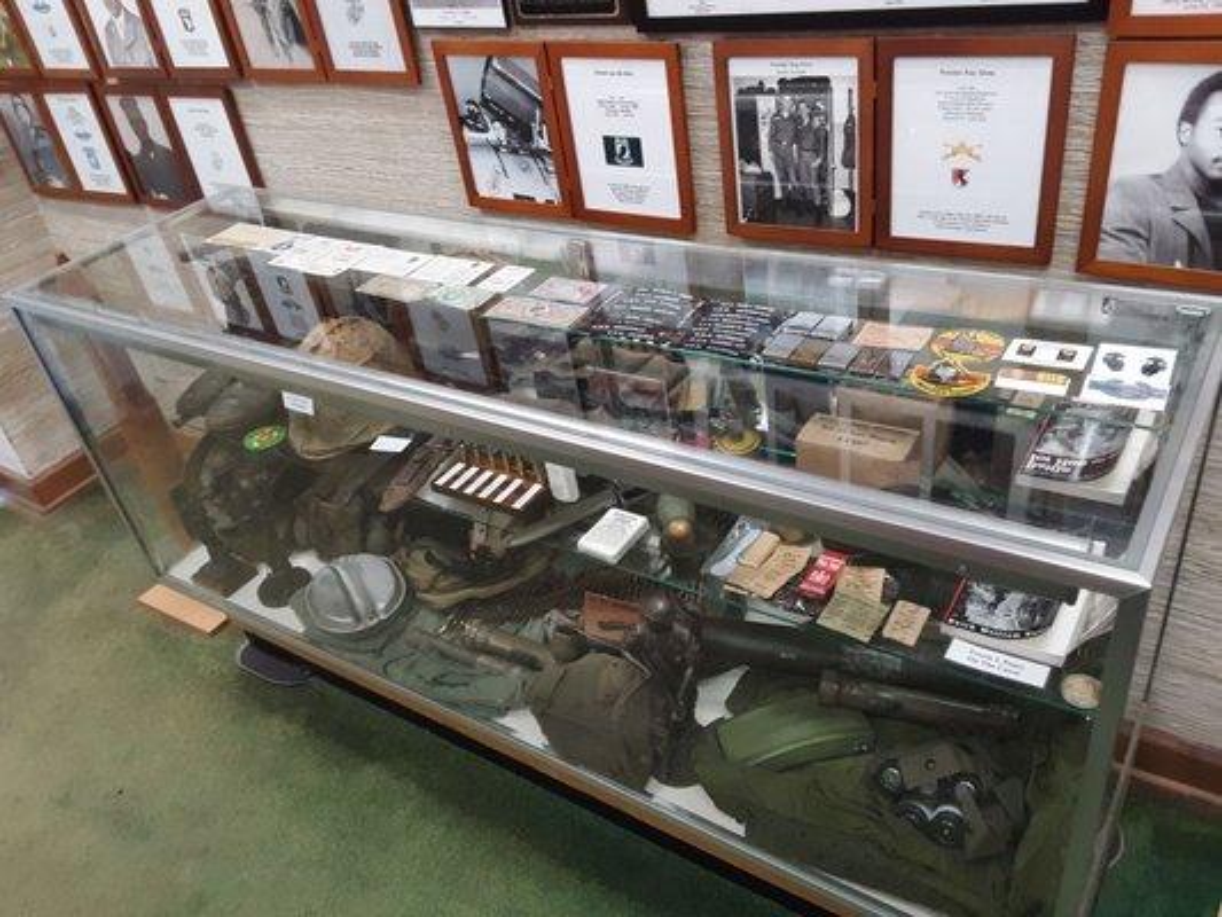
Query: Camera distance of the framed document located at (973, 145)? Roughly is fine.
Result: 70 inches
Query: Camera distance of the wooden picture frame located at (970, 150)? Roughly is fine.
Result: 70 inches
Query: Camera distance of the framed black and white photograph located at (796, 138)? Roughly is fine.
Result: 75 inches
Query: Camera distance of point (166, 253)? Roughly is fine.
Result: 94 inches
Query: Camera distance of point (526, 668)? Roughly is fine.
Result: 87 inches
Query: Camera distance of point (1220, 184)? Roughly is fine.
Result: 65 inches
